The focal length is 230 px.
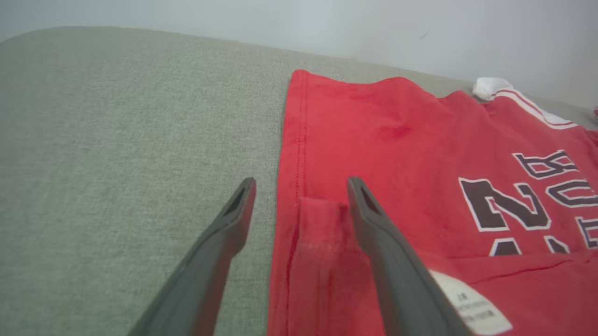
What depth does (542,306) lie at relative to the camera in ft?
0.42

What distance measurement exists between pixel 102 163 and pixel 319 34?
41.5 cm

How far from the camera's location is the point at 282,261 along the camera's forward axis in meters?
0.12

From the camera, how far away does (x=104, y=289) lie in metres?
0.11

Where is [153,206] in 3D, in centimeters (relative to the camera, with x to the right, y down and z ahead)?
(-8.8, 1.7, 13.3)

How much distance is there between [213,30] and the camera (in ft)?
1.32

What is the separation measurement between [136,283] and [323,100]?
0.19 metres

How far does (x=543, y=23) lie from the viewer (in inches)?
16.00

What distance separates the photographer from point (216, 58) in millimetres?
238

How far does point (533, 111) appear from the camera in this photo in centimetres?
24.9

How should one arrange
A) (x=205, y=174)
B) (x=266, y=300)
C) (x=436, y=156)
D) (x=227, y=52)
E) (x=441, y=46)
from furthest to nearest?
(x=441, y=46)
(x=227, y=52)
(x=436, y=156)
(x=205, y=174)
(x=266, y=300)

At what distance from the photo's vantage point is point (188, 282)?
0.06m

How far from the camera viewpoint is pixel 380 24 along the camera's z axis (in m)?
0.41

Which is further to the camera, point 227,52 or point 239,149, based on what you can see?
point 227,52

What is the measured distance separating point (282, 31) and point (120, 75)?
1.014ft

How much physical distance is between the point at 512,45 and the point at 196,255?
0.68 metres

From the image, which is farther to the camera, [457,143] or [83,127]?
[457,143]

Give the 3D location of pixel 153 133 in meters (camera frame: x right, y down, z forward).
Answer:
(-0.108, -0.033, 0.162)

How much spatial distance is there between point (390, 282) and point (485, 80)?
14.10 inches

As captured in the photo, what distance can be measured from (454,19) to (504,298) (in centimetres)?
49.2

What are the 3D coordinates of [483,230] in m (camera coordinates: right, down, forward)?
(0.133, 0.038, 0.159)

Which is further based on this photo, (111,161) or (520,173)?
(520,173)

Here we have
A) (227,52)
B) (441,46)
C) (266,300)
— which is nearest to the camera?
(266,300)
